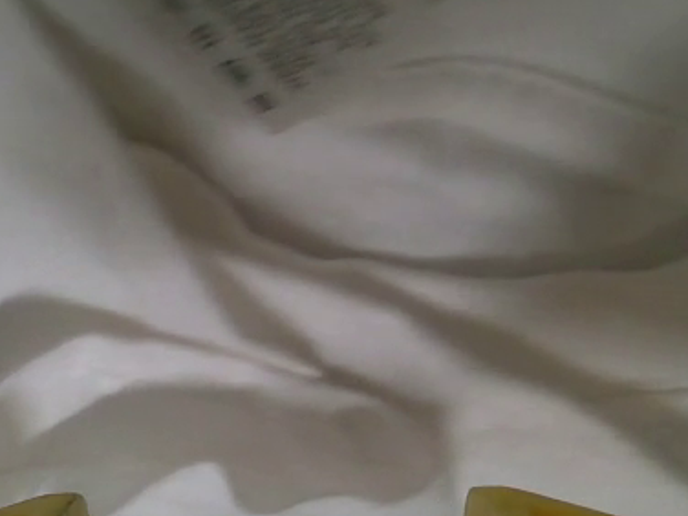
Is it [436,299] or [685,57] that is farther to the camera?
[436,299]

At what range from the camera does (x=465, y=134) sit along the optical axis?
10.0cm

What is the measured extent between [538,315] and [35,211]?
0.096m

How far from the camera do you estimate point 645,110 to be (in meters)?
0.091

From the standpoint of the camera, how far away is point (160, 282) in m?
0.136

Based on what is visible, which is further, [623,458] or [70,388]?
[70,388]

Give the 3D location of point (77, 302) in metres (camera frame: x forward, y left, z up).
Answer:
(0.148, 0.057, -0.010)

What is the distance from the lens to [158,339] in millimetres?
145

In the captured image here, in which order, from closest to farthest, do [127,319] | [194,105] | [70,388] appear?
[194,105], [127,319], [70,388]

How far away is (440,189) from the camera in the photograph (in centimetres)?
10.6

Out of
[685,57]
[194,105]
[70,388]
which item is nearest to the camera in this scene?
[685,57]

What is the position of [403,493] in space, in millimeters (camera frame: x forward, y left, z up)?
(144, -12, -46)

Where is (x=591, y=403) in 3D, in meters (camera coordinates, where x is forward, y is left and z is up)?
(0.117, -0.039, -0.023)

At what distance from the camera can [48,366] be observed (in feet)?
0.538

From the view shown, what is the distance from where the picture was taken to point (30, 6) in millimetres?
112

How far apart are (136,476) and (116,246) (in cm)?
7.1

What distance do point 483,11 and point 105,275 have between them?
8.9cm

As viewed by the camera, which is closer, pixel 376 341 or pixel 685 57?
pixel 685 57

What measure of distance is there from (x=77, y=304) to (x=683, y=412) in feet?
0.374

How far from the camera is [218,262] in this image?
12.8cm

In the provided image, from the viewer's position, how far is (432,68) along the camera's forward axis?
0.096m

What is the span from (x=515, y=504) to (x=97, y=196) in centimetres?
8.9
